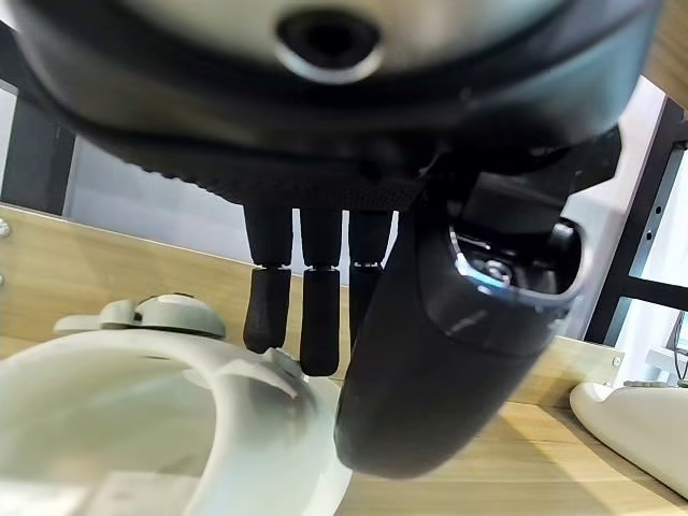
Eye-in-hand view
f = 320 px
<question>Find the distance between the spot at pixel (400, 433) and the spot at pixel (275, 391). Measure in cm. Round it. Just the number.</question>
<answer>7</answer>
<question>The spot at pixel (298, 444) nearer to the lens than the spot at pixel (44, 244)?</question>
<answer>yes</answer>
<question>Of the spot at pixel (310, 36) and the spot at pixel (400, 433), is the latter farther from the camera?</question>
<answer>yes</answer>
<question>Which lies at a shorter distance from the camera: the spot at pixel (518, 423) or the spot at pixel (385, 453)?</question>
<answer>spot at pixel (385, 453)</answer>
